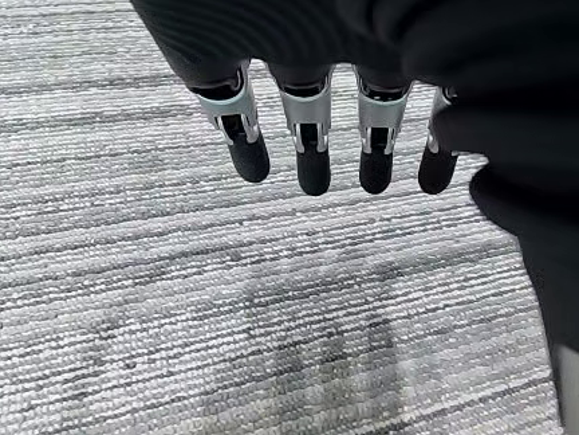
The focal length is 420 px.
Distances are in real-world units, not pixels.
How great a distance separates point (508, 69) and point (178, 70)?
0.225 ft

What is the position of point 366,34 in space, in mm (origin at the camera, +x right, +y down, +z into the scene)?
(12, -28, 67)

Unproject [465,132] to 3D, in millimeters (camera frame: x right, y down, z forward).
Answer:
(25, -12, 60)

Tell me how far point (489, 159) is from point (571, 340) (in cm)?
2.9

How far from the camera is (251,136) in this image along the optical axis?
0.463 feet

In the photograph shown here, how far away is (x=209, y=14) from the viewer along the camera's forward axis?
0.243 ft

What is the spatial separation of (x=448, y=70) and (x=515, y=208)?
21mm

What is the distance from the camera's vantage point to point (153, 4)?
0.074 meters

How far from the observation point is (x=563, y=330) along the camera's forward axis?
0.056 metres

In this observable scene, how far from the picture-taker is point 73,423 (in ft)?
0.461

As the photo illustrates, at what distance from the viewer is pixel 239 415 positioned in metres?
0.146

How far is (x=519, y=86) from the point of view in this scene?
0.163ft

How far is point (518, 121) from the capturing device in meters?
0.050

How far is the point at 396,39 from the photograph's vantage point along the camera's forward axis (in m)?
0.062

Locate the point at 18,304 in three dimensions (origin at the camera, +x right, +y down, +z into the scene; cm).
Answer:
(-9.7, 3.2, 16.2)
